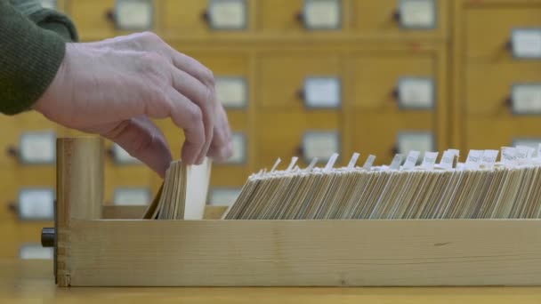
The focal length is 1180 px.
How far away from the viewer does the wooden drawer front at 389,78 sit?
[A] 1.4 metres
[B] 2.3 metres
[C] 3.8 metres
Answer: B
